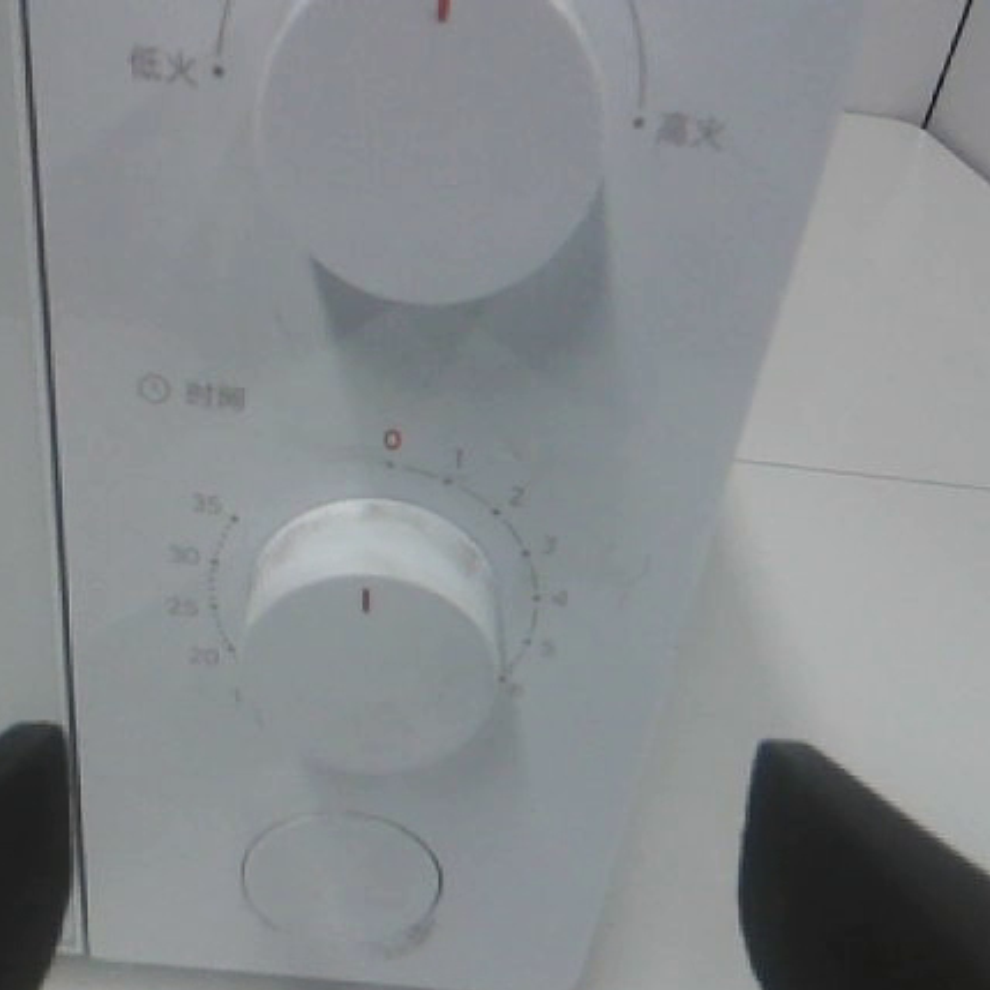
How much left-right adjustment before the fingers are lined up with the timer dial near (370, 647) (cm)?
1.1 centimeters to the left.
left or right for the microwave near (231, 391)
Left.
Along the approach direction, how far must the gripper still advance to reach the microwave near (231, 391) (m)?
0.052 meters.
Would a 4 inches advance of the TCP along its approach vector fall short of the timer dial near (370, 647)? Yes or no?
No.
